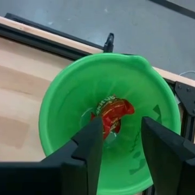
1. Can you tell how far the red packet at <113, 113> is from the camera? Answer in a sentence.
The camera is separated from the red packet at <113, 113> by 28.4 cm.
